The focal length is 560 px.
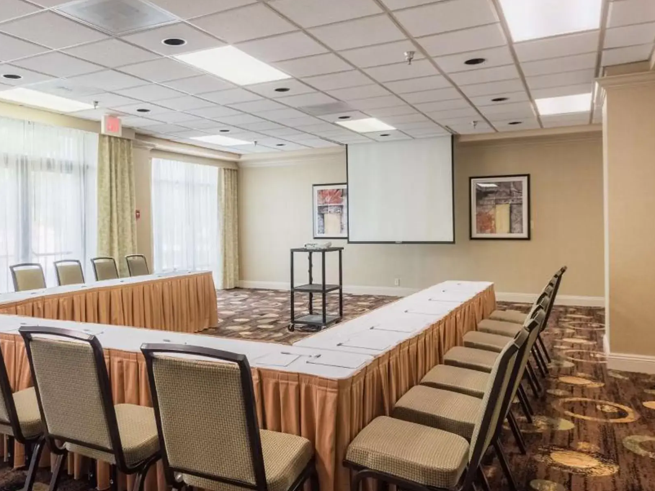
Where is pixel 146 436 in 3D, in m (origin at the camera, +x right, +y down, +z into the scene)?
(-0.76, 0.79, 2.26)

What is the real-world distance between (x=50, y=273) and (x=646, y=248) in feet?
21.8

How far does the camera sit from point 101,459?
2230 millimetres

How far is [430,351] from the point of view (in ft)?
12.0

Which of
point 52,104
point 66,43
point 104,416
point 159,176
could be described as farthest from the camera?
point 159,176

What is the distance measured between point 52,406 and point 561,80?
5663 millimetres

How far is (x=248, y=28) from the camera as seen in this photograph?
392cm

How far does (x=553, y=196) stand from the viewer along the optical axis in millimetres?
9945

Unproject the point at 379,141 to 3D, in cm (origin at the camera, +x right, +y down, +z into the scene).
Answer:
(82, -181, 1000)

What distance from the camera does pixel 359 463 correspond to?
2193 millimetres

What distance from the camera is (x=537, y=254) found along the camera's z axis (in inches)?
396

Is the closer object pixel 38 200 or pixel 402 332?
pixel 402 332

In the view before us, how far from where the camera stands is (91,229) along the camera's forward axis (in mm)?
7529

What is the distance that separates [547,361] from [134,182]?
6004 mm

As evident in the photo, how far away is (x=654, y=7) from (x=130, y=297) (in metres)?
4.91

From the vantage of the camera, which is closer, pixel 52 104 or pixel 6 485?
pixel 6 485

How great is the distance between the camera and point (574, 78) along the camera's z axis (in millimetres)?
6007

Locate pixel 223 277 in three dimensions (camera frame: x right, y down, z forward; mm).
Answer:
(-2155, 648, 11332)

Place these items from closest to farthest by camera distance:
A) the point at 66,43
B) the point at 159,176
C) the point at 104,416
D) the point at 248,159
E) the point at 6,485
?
the point at 104,416 → the point at 6,485 → the point at 66,43 → the point at 159,176 → the point at 248,159

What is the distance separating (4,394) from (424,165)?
8372mm

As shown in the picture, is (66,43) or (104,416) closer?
(104,416)

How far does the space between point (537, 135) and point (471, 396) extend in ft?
24.5

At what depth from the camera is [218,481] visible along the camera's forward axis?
6.55ft
